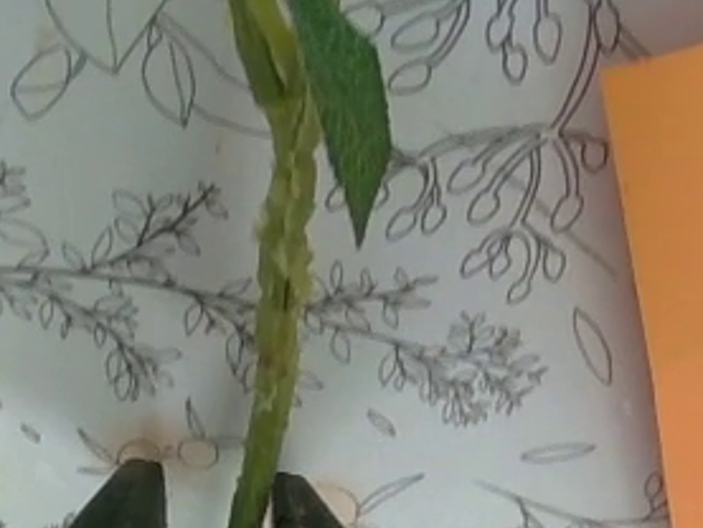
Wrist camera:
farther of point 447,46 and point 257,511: Point 257,511
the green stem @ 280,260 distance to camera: 13.9 cm
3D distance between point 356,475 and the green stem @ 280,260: 3.9 cm
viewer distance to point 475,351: 14.9 cm
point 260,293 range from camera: 14.0 cm
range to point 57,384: 14.2 cm
